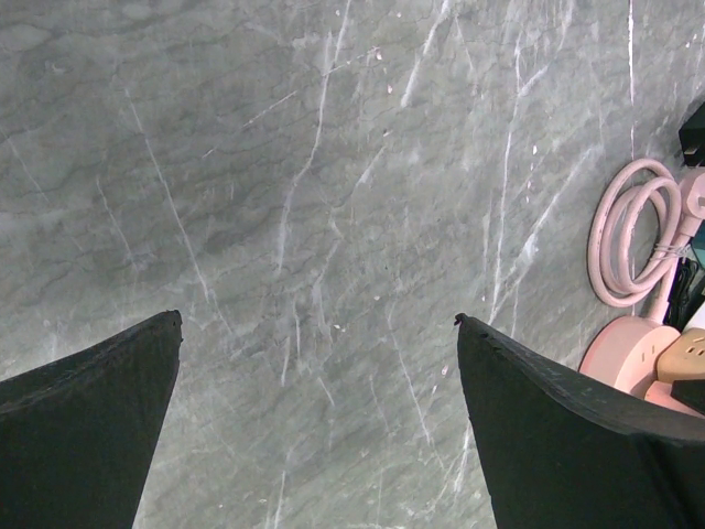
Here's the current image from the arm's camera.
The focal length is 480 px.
Give an estimate of the distance between the spot at [137, 457] and the spot at [528, 499]. Report lengths in centimetres. No need to be exact. Don't use digits. nine centimetres
Say the depth of the spot at [303, 129]. Report lengths in centimetres. No need to be exact. Don't use digits. twenty-two centimetres
How far away does the spot at [548, 239] sit from the point where this was shot in centimetres? No need to be exact. Don't use digits. thirty-two centimetres
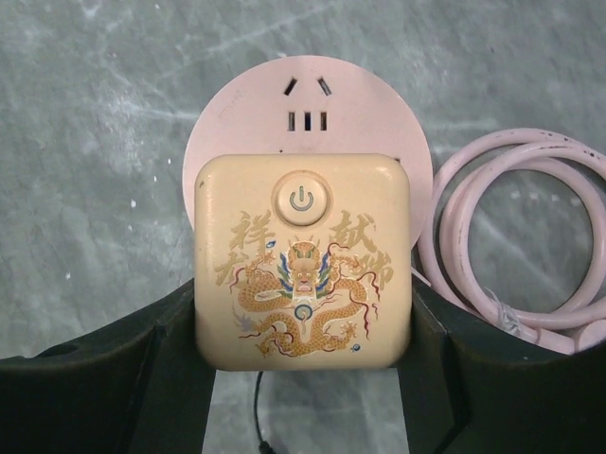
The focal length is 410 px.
Give an estimate of the distance between the spot at [142, 146] and the spot at [262, 257]. Report lengths in centimetres. No need to be exact. Don't use digits. twelve centimetres
Say the depth of the spot at [176, 307]. Report lengths in centimetres. No need to be exact. Don't use digits. ten centimetres
How far away does the spot at [141, 236] sit from the point where this was shot in centimetres? No need to be exact. Don't use digits. twenty centimetres
